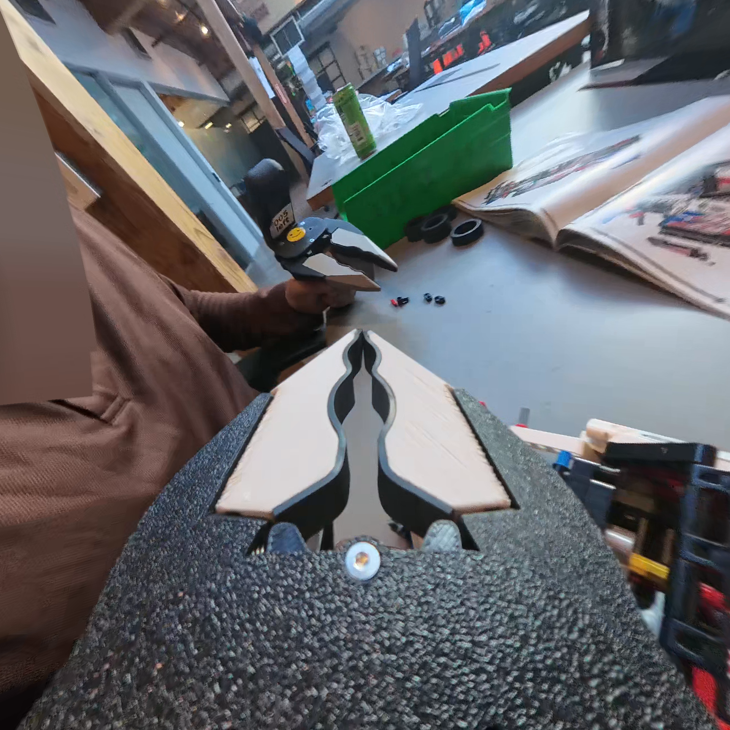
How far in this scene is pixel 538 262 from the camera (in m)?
0.32

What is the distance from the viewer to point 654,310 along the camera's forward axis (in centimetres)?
22.1

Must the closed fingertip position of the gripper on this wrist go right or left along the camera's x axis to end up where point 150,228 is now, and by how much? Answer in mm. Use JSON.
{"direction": "left", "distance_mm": 597}

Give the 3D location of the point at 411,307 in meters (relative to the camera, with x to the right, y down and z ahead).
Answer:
(0.058, -0.071, 0.378)

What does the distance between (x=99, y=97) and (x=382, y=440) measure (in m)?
5.09

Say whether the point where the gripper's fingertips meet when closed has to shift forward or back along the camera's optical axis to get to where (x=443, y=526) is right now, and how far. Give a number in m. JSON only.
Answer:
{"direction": "back", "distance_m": 0.092}

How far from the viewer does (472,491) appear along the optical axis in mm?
68

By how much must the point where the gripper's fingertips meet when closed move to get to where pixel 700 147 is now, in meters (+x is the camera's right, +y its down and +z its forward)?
(0.281, -0.168, 0.103)

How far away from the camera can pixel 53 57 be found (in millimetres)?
739

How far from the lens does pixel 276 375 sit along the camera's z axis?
0.45 m

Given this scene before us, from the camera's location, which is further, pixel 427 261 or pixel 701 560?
pixel 427 261

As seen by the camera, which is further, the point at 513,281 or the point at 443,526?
the point at 513,281

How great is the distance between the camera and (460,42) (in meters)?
3.37

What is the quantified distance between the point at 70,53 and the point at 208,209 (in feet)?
5.43

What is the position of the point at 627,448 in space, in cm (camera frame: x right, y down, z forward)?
(11.0, 3.5, 12.9)

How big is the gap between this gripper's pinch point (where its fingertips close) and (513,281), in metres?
0.24

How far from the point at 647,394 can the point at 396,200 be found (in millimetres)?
431

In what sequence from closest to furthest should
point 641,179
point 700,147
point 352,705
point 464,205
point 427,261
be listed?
1. point 352,705
2. point 700,147
3. point 641,179
4. point 427,261
5. point 464,205

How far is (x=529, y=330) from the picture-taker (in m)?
0.27

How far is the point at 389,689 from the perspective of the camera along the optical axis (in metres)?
0.04

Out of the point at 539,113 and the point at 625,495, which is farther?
the point at 539,113

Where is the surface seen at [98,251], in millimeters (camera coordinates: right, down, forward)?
(-252, -107, 289)

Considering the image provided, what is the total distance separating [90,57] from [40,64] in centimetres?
417.7

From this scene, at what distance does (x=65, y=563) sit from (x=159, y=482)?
0.07 metres

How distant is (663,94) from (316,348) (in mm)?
589

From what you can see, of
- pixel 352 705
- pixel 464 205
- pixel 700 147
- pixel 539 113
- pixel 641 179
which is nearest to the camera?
pixel 352 705

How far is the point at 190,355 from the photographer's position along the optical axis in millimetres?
335
